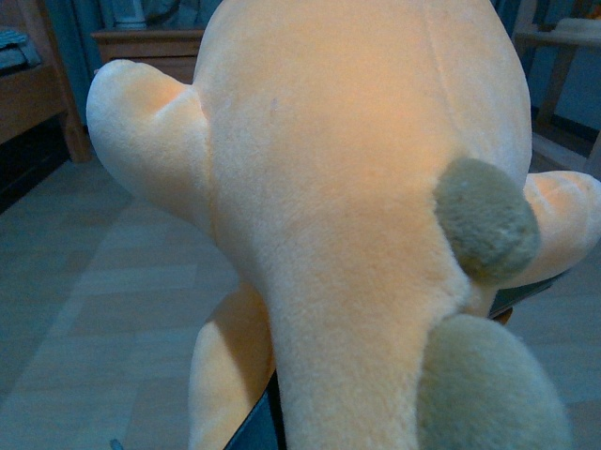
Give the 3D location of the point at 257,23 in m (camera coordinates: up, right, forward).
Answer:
(0.052, -0.011, 0.093)

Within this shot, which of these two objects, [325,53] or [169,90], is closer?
[325,53]

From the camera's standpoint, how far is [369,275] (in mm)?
61

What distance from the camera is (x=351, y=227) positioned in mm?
63

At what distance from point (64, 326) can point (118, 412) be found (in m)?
0.285

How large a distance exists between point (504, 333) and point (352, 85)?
0.177 ft

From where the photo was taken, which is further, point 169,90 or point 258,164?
point 169,90

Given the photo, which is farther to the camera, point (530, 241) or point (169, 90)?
point (169, 90)

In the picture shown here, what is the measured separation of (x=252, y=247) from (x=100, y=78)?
7.2 centimetres

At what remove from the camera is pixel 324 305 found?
0.205 ft

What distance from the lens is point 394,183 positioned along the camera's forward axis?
64mm

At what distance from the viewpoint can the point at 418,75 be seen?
8.0cm

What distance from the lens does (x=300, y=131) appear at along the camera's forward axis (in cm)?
7.4

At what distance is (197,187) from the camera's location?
0.095 metres

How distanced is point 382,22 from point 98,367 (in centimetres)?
81.8

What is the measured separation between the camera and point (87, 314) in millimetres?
838

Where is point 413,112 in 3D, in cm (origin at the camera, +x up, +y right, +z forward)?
(2.3, 2.2, 7.3)
